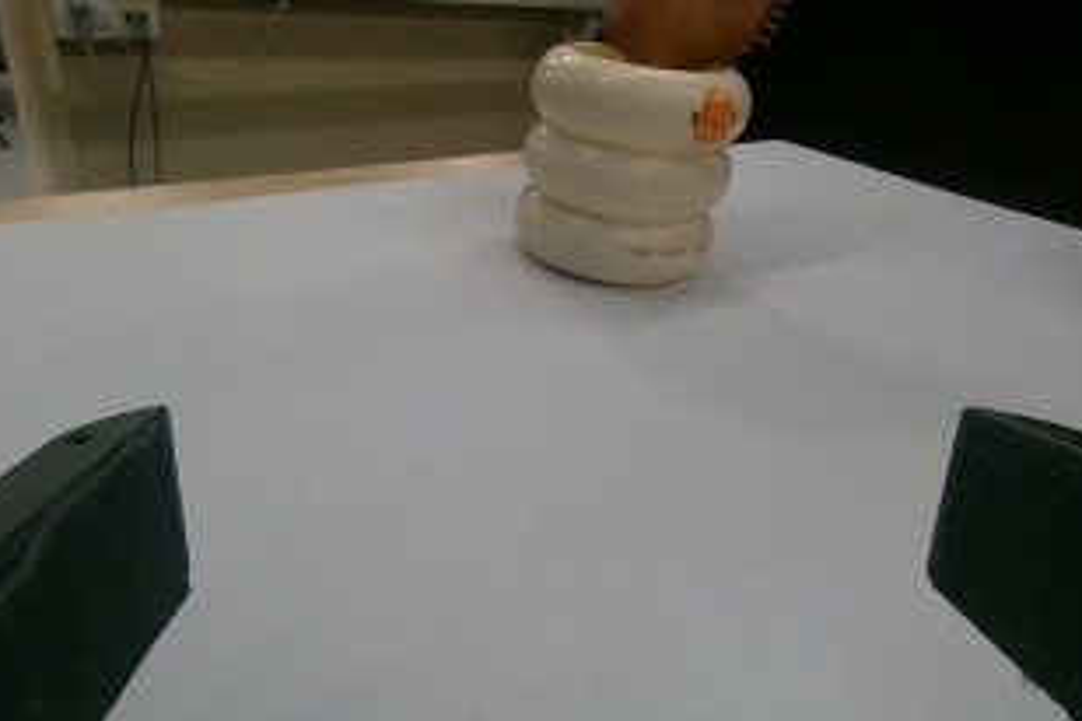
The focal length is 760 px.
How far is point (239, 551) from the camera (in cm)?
19.9
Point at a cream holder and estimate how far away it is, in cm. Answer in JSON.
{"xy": [632, 131], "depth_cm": 33.0}
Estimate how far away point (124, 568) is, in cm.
8.1
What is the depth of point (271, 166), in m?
1.61
